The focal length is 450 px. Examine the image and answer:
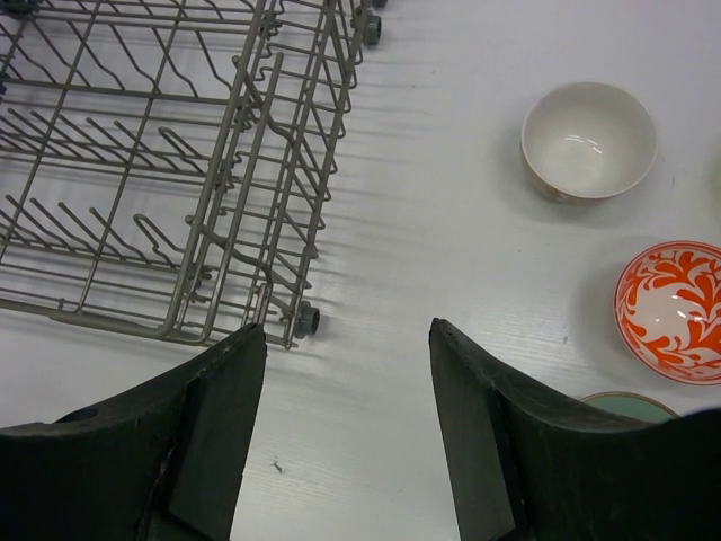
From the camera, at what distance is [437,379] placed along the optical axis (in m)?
0.135

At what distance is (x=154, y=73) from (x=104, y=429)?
552 millimetres

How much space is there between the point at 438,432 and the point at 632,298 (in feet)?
0.686

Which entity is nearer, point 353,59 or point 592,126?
point 592,126

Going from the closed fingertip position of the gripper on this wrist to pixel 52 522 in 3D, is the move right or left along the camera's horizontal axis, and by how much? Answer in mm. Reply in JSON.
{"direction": "left", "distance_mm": 32}

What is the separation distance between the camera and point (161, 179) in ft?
1.568

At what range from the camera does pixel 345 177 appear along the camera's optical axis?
467 millimetres

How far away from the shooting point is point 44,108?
51.2 centimetres

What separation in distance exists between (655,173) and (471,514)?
0.449 metres

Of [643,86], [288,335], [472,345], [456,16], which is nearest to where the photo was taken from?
[472,345]

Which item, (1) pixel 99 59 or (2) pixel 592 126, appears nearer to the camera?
(2) pixel 592 126

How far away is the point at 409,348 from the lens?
0.421 metres

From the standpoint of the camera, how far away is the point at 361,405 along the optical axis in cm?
41.5

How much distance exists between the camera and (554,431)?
59mm

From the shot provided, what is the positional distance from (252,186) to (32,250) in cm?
25.9

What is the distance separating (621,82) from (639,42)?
5.2 centimetres

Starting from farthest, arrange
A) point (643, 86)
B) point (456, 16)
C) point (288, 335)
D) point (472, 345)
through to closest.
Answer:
point (456, 16)
point (643, 86)
point (288, 335)
point (472, 345)

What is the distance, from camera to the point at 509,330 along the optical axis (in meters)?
0.413

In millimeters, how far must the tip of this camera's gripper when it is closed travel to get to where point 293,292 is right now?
270

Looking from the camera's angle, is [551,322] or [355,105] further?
[355,105]

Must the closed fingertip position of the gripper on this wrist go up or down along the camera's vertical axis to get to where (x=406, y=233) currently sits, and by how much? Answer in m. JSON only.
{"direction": "up", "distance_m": 0.059}

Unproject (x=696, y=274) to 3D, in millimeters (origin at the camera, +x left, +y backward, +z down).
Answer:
(-284, -374, 0)

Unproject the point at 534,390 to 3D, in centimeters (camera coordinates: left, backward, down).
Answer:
(-3.4, -8.7, 2.3)

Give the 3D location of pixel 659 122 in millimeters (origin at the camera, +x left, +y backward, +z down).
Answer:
(-296, -439, -151)

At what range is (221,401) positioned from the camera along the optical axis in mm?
102

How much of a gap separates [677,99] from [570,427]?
1.691 ft

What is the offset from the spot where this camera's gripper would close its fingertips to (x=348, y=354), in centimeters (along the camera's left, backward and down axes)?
(0.8, -27.7, 5.8)
